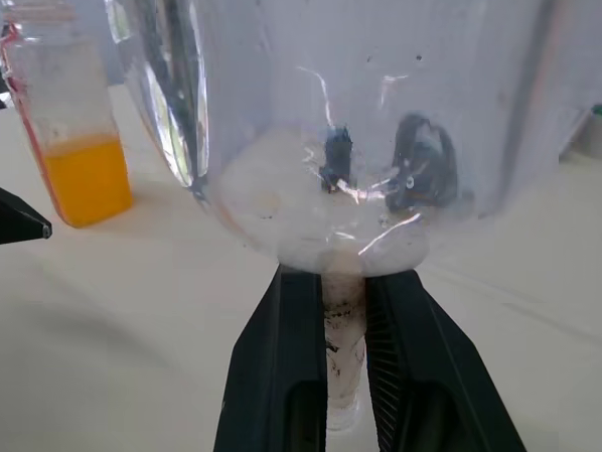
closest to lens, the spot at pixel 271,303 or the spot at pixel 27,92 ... The spot at pixel 271,303.
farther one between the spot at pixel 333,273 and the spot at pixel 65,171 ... The spot at pixel 65,171.
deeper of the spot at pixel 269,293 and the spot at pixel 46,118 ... The spot at pixel 46,118.
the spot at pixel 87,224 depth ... 316 mm.
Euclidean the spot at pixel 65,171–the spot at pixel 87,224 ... 47 mm.
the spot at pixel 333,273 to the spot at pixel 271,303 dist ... 13 mm.
